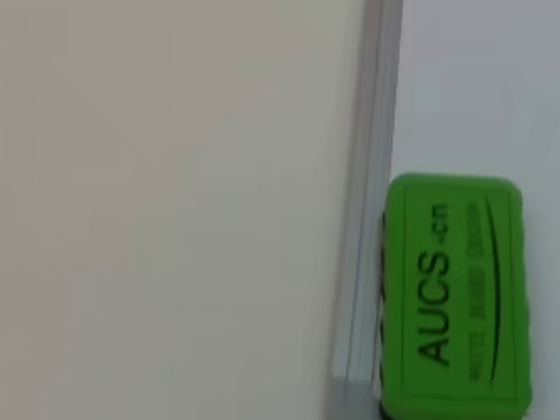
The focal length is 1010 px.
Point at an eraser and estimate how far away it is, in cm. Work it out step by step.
Pixel: (453, 310)
Edges: (381, 304), (527, 304)
Apparent span = 527 - 381 = 146 px
True span: about 5.9 cm
Distance from the camera = focal length * true span / apparent span = 1010 * 5.9 / 146 = 40.8 cm
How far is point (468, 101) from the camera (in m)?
0.49
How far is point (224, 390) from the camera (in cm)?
41.1
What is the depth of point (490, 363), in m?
0.40
